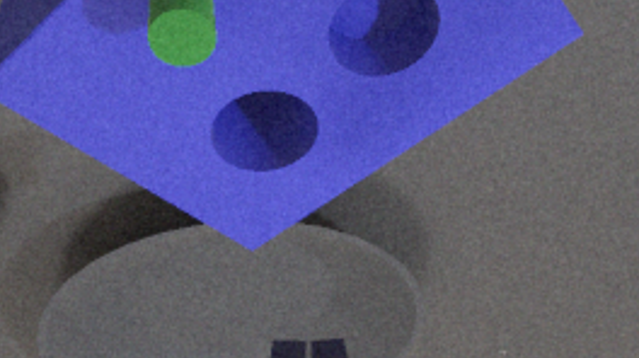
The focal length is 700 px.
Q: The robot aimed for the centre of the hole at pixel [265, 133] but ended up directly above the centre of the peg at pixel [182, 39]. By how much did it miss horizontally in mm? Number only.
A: 40
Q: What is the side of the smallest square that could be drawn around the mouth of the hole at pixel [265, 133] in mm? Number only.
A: 24
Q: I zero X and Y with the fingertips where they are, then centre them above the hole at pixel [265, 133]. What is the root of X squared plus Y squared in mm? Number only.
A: 14
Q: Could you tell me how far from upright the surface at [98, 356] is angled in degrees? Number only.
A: 51
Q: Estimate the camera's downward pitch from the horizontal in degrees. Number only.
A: 43
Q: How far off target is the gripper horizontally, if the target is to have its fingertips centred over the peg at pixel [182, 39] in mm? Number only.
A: 54
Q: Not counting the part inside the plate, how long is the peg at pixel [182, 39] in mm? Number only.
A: 17
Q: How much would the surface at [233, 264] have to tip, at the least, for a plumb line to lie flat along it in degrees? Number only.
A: 90
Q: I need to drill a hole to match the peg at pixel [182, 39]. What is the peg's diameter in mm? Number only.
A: 11
